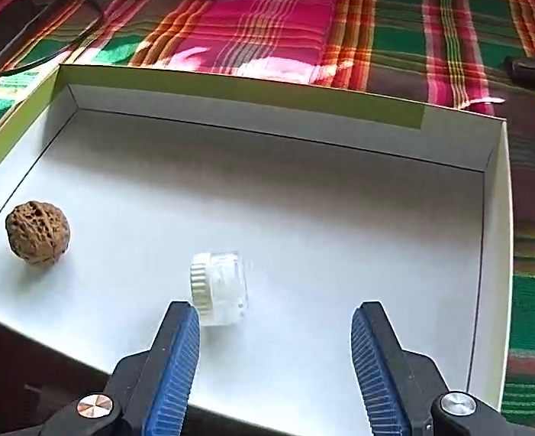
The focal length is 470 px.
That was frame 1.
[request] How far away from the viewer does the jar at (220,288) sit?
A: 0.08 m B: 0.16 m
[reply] B
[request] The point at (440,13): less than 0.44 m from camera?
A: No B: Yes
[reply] B
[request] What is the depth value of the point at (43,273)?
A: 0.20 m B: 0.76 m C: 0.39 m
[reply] A
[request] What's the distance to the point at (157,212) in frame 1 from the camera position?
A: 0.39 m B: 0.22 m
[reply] B
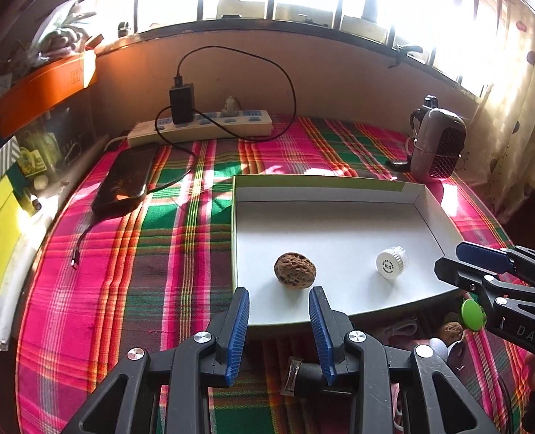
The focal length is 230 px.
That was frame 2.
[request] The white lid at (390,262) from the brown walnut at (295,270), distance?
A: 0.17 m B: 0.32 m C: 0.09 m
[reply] C
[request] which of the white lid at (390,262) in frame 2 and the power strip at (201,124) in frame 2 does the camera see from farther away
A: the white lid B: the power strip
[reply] B
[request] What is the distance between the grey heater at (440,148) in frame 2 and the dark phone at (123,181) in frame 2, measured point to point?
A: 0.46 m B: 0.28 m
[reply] A
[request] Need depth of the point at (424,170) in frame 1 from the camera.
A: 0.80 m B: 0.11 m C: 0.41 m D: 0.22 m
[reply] D
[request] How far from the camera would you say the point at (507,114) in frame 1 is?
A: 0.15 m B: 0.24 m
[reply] B
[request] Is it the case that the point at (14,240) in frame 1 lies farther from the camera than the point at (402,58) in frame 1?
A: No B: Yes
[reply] A
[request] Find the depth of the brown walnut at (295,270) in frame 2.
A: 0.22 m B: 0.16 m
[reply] B
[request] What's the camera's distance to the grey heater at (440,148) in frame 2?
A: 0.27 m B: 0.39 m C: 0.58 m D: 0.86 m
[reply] A
